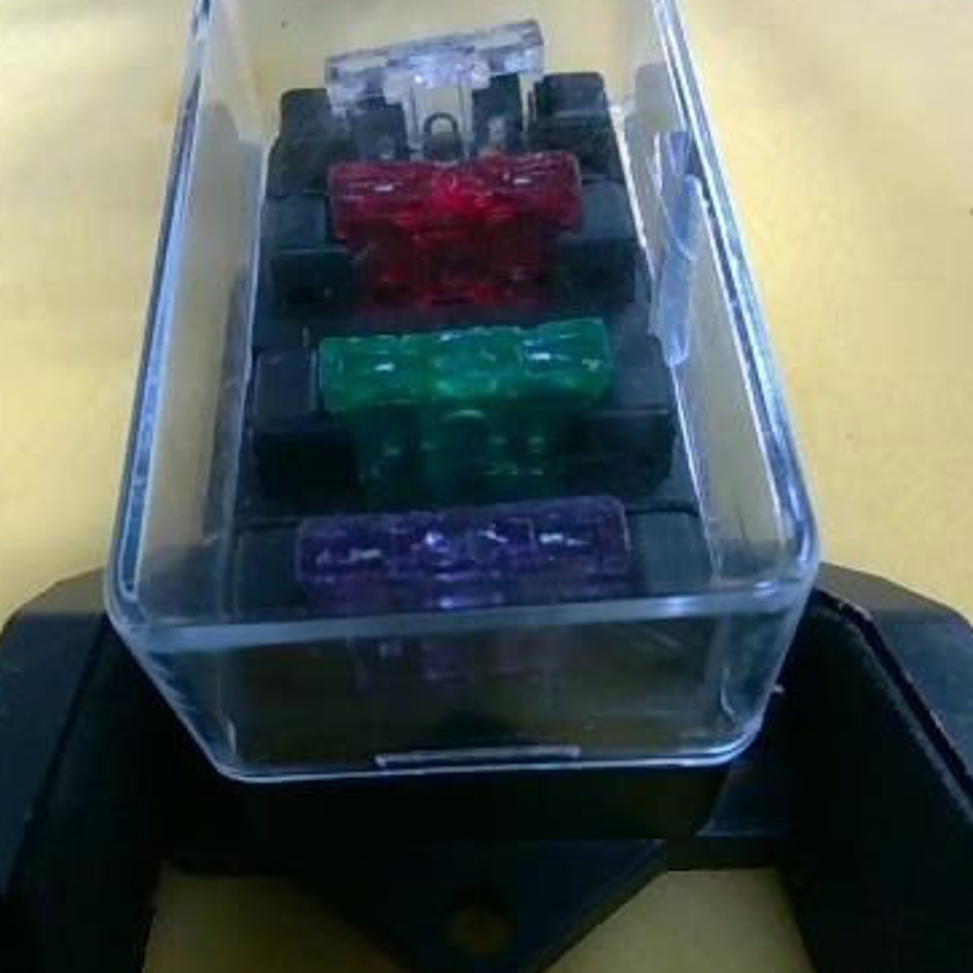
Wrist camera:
Length of the red fuse at column 438, row 234? Roughly is fine. -> approx. 22 mm
